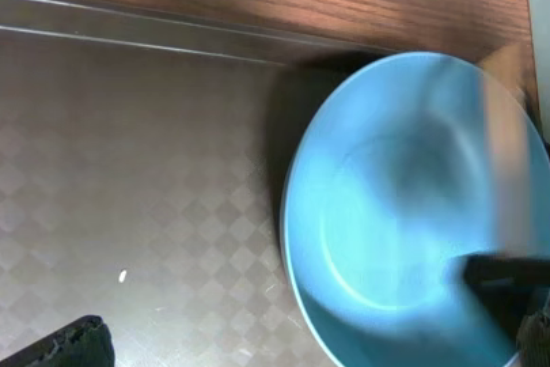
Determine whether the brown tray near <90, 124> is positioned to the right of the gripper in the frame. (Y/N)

N

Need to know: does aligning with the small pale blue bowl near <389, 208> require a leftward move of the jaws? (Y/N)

N

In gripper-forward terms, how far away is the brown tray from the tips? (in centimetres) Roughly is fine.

15 centimeters

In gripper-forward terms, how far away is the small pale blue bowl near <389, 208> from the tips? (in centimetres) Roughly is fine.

19 centimeters

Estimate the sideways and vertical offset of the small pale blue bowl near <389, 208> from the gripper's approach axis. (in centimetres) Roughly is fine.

right: 5 centimeters; down: 8 centimeters

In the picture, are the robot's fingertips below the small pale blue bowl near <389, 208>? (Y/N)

Y

